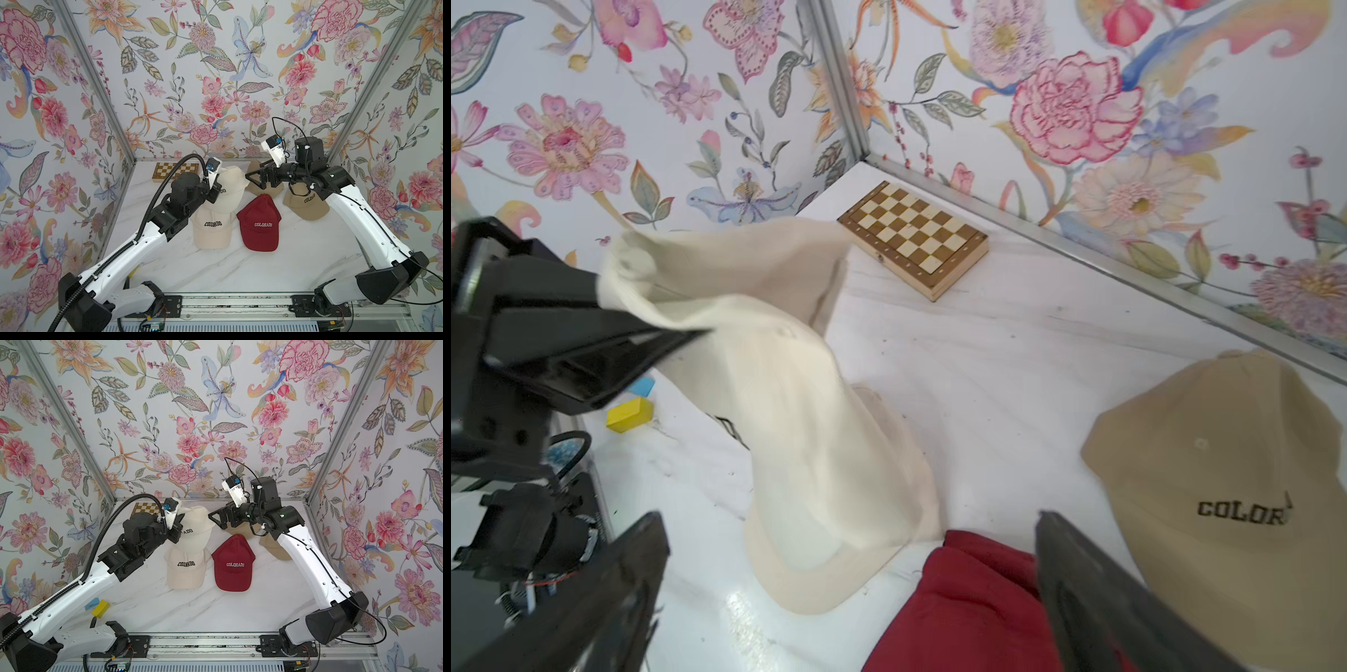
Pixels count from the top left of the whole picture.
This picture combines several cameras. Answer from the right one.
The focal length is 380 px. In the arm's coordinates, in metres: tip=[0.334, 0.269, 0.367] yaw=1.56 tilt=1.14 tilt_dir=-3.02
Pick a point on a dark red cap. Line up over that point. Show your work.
Dark red cap: at (969, 605)
Spot straight below the gripper: (941, 604)
Offset right in the picture: about 0.022 m
Offset up in the picture: about -0.001 m
Picture right, in the arm's axes = (cos(yaw), sin(yaw)) = (cos(1.56), sin(1.56)) = (0.011, 1.000)
Picture up, in the arm's axes = (-sin(yaw), cos(yaw)) = (-1.000, 0.011)
Move = offset right * picture right + offset up * picture up = 0.022 * (0.011, 1.000) + (-0.001) * (-1.000, 0.011) = (0.001, 0.022) m
Target = tip + move = (0.334, 0.269) + (0.001, 0.022) = (0.335, 0.291) m
Length of the move = sqrt(0.001^2 + 0.022^2) = 0.022 m
Already lined up (within 0.02 m)? 0.022 >= 0.02, so no
